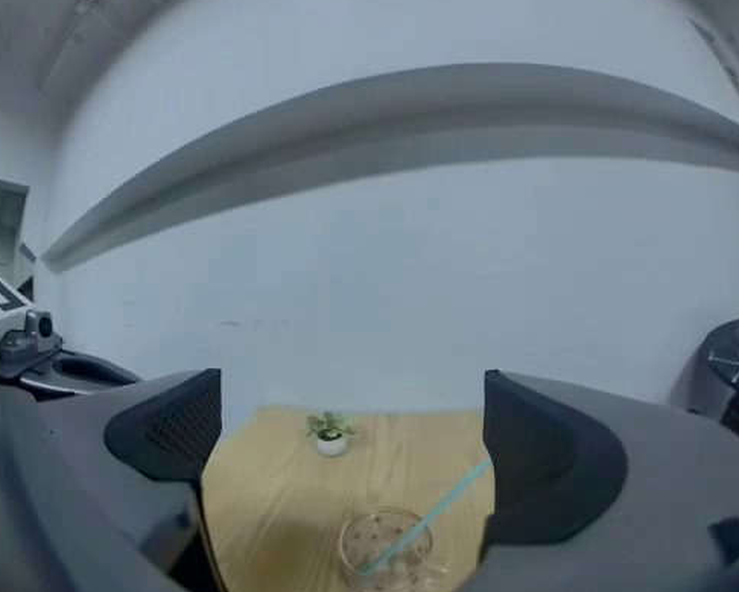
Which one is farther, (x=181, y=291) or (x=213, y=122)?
(x=181, y=291)

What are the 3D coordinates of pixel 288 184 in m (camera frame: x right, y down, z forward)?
(-0.219, -0.295, 0.546)

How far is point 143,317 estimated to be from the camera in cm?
70.2

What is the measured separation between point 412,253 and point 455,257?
3.89 inches

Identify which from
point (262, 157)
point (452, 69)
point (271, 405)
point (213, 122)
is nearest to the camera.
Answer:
point (452, 69)

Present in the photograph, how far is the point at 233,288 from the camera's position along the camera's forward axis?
23.92 inches

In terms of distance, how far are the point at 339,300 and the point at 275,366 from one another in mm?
269

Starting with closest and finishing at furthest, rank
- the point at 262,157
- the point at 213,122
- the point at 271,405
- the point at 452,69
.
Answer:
1. the point at 452,69
2. the point at 213,122
3. the point at 262,157
4. the point at 271,405

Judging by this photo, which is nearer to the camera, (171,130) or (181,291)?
(171,130)

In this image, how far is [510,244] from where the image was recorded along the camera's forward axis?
1.588 ft

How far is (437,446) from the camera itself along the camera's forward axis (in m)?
0.430

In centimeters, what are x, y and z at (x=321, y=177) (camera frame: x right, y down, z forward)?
(-12.3, -30.4, 53.1)

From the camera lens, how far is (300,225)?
0.555 meters

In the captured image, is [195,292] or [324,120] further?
[195,292]

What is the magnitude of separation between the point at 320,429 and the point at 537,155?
802mm

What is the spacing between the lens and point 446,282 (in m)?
0.517

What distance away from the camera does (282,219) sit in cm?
56.0

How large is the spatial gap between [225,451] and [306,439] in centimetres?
18.0

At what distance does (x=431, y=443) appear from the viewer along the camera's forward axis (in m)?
0.442

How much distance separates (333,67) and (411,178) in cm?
31.2

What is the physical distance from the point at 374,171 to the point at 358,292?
0.304m

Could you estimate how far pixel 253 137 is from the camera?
461mm

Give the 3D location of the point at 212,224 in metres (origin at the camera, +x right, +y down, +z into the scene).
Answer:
(-0.490, -0.209, 0.596)
